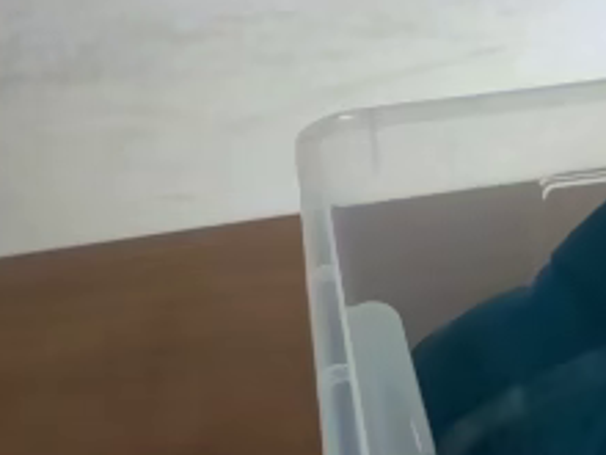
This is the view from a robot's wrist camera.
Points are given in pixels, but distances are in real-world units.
The segment joining pixel 246,233 and pixel 31,340 has a length of 165 millimeters.
The segment joining pixel 64,186 and pixel 301,28 has a length of 188 millimeters.
The segment joining pixel 577,434 and pixel 241,260 has a length of 328 millimeters.
The camera is separated from pixel 241,260 by 572 millimeters.
